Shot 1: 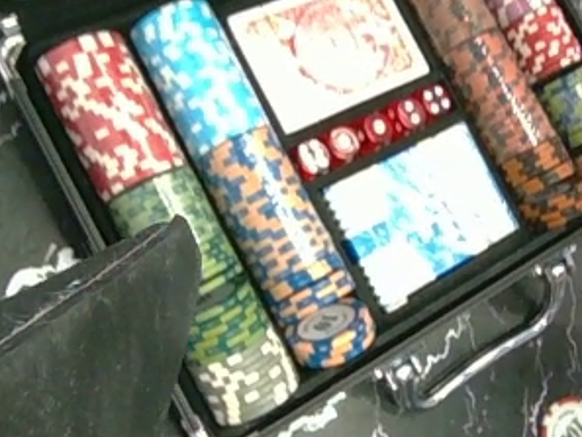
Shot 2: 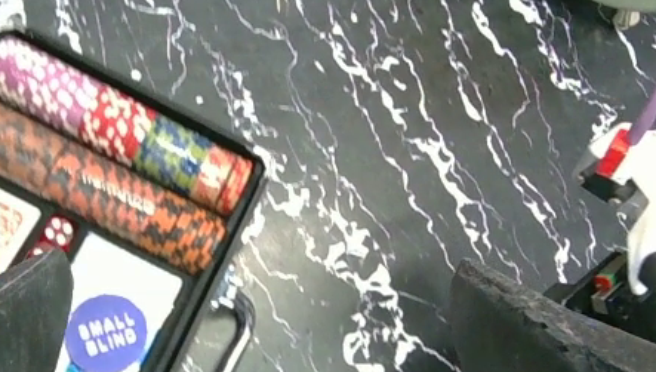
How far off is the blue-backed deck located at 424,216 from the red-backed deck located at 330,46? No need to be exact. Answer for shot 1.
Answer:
Approx. 10 cm
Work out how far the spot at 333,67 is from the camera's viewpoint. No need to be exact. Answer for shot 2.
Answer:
Approx. 51 cm
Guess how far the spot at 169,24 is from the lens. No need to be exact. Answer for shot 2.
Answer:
Approx. 47 cm
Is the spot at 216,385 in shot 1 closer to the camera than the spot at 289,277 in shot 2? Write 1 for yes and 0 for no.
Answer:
1
